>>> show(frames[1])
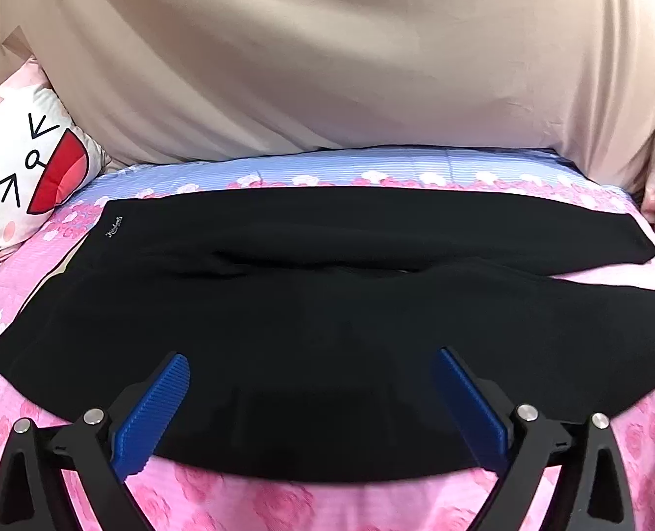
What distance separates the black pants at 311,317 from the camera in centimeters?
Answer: approx. 23 centimetres
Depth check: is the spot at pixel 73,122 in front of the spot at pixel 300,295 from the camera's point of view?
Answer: no
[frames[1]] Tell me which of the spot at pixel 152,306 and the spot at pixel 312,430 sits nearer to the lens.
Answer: the spot at pixel 312,430
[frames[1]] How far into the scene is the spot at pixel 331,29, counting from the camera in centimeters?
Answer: approx. 29 centimetres
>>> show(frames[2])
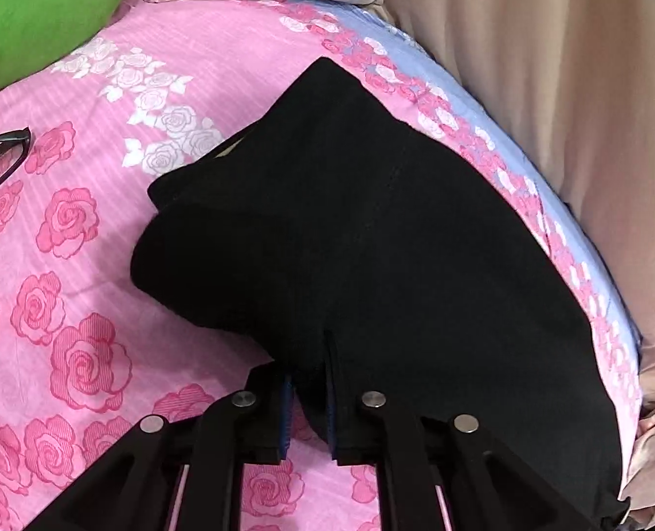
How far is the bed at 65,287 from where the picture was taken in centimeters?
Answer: approx. 9 centimetres
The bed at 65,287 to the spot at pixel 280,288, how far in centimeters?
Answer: approx. 10 centimetres
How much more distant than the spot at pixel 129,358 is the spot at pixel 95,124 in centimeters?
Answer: approx. 3 centimetres
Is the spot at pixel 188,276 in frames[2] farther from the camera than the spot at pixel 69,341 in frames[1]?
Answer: no
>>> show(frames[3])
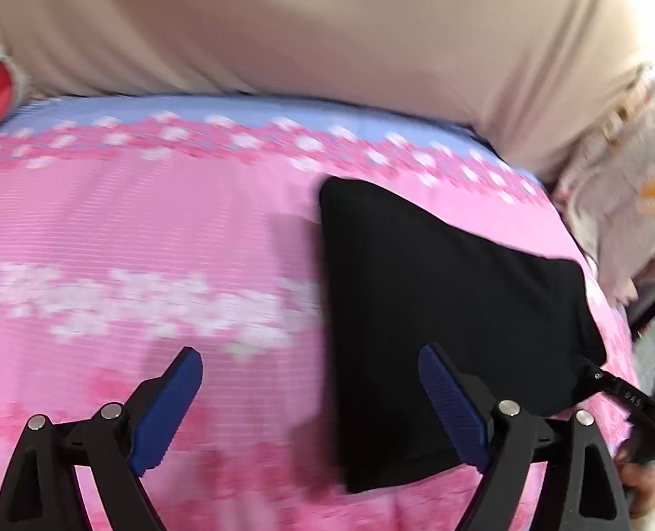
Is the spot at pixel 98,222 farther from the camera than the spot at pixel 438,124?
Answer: no
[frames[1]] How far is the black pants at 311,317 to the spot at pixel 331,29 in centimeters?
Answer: approx. 34 centimetres
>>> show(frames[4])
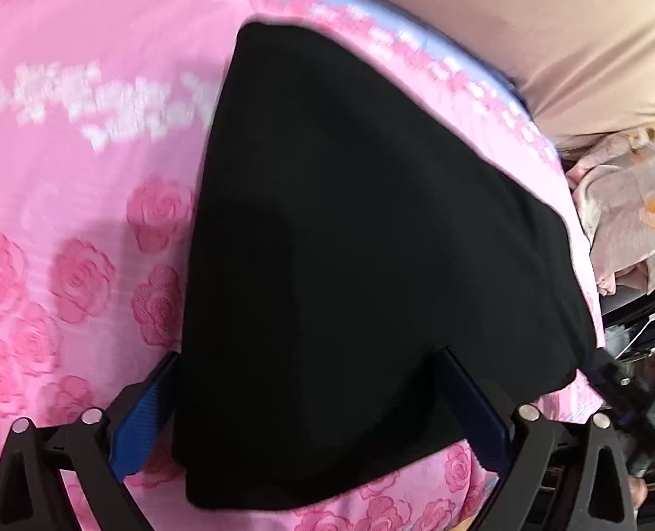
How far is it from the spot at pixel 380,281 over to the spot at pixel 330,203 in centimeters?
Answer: approx. 4 centimetres
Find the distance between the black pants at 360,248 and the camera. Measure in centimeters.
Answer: approx. 12 centimetres
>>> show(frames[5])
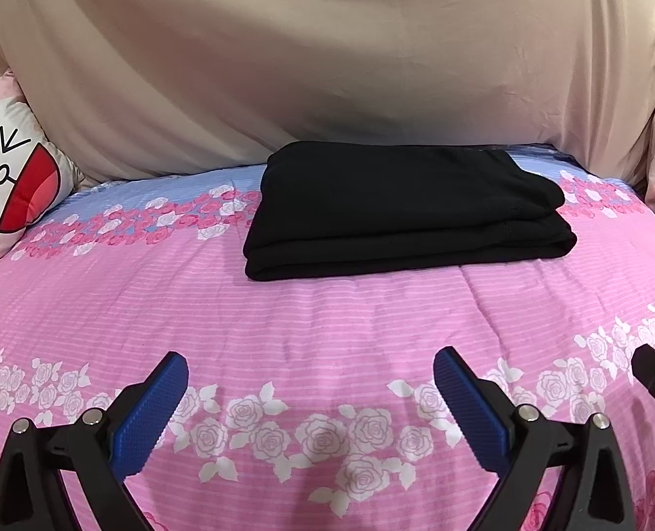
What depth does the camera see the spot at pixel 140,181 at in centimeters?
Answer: approx. 47 centimetres
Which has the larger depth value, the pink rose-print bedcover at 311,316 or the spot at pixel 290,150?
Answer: the spot at pixel 290,150
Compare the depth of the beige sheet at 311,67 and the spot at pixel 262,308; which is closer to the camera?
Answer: the spot at pixel 262,308
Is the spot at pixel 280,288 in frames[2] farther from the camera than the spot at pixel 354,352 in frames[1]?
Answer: no
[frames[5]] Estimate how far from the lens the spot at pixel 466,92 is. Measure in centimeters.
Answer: approx. 33 centimetres
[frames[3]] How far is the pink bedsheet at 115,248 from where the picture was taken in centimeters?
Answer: approx. 23 centimetres
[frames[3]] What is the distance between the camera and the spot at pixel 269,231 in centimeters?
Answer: approx. 29 centimetres
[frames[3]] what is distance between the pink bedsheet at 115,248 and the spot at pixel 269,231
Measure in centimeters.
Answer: approx. 15 centimetres
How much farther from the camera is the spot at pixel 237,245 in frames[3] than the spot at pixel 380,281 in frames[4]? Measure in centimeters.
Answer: 15 centimetres
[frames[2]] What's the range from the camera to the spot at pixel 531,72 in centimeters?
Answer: approx. 29 centimetres
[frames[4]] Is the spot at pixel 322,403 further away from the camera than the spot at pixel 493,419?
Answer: yes
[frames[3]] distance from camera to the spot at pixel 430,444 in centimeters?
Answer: approx. 17 centimetres
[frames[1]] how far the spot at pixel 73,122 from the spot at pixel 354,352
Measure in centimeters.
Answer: approx. 69 centimetres
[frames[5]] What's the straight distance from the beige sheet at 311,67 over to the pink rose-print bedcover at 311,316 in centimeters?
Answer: approx. 29 centimetres
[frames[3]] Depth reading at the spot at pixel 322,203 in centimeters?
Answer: approx. 29 centimetres
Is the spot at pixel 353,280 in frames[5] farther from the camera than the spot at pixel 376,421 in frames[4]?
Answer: yes
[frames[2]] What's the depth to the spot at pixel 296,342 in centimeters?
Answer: approx. 10 centimetres
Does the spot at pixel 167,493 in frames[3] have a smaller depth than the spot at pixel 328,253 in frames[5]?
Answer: yes
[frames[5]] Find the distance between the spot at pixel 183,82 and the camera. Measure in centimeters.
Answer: approx. 32 centimetres
